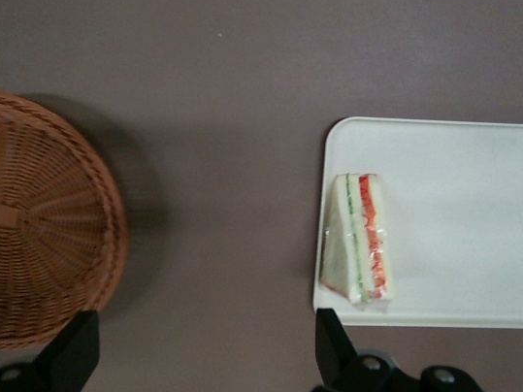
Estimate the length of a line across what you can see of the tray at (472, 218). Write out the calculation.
Real span: about 26.6 cm
Edges: (440, 326), (444, 121)
Span in the image = sqrt((444 - 440)^2 + (326 - 121)^2) = 205 px
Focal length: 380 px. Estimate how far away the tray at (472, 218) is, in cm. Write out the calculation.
Depth = focal length * real span / span in the image = 380 * 26.6 / 205 = 49.3 cm
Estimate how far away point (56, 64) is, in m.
0.42
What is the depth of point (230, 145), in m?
0.44
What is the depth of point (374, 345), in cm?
49.4
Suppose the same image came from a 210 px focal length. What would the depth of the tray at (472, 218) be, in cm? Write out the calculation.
Depth = focal length * real span / span in the image = 210 * 26.6 / 205 = 27.2 cm
